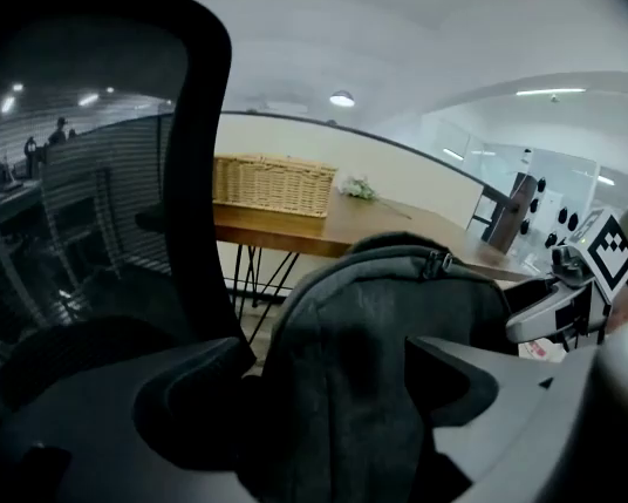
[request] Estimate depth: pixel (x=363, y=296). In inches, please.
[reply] It's roughly 6.0 in from the lens.
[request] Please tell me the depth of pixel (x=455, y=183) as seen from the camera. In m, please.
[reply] It's about 0.766 m away.
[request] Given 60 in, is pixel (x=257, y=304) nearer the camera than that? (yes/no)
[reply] Yes.
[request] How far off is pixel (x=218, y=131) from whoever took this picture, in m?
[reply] Its depth is about 0.671 m.
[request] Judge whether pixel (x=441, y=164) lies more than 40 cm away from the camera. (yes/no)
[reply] Yes.
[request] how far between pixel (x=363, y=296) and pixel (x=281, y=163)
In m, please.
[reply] That's roughly 0.254 m.
